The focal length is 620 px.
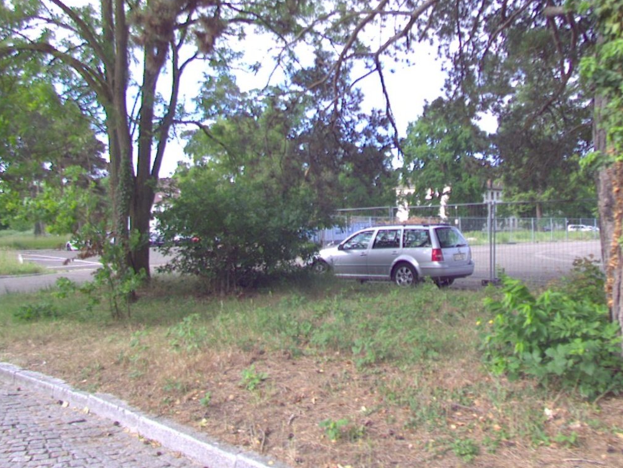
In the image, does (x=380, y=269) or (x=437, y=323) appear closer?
(x=437, y=323)

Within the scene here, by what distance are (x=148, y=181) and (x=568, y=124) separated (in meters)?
9.21

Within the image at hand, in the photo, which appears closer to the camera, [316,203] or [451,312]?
[451,312]

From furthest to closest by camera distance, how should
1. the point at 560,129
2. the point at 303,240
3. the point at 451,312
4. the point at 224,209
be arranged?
the point at 560,129
the point at 303,240
the point at 224,209
the point at 451,312

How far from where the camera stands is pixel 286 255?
38.3 feet

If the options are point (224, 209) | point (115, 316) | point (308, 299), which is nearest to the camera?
point (115, 316)

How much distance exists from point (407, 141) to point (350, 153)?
3.90 ft

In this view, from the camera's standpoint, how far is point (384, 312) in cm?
852

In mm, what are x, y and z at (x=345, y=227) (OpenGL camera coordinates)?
(757, 137, -13503)

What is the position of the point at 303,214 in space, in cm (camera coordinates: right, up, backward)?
(-13, 36, -1139)

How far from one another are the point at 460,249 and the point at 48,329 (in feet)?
27.8

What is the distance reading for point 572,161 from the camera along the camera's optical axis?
1340 centimetres

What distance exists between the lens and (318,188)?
11.3m

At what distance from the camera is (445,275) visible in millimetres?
12986

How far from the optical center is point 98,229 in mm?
8972

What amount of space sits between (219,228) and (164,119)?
144 inches

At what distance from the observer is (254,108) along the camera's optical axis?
10.9 metres

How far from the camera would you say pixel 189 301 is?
11359mm

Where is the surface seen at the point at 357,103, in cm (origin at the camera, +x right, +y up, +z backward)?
(79, 215, -1044)

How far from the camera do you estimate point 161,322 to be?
9469 mm

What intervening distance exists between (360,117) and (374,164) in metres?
1.45

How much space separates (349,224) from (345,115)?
3.27m

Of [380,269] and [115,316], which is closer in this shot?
[115,316]
